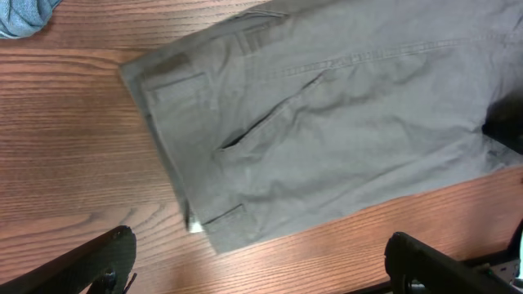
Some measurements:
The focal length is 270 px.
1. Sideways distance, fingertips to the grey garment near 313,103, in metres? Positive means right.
0.060
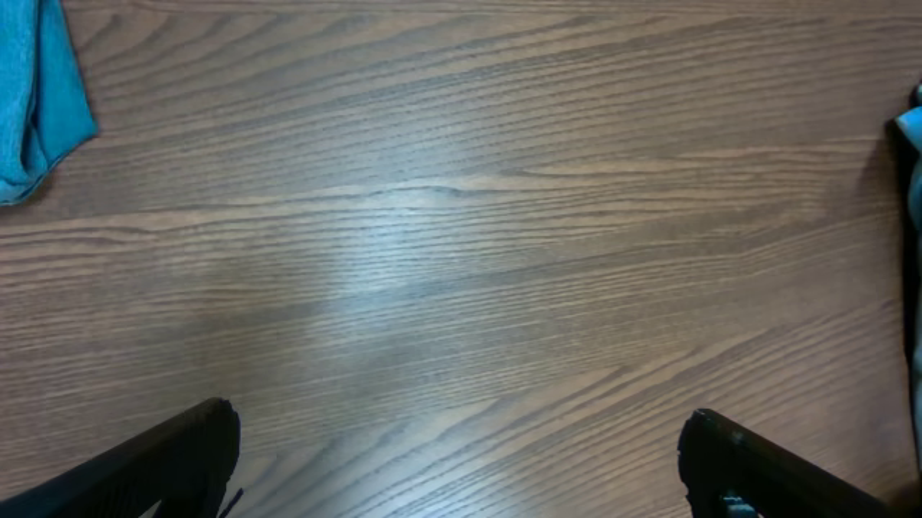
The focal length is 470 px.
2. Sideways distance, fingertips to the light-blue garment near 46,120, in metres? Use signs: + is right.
-0.228
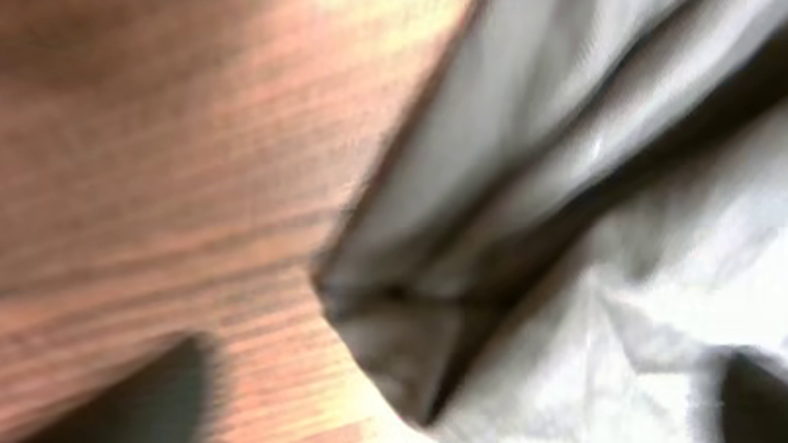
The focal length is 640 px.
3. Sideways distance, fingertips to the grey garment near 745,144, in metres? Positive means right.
0.071
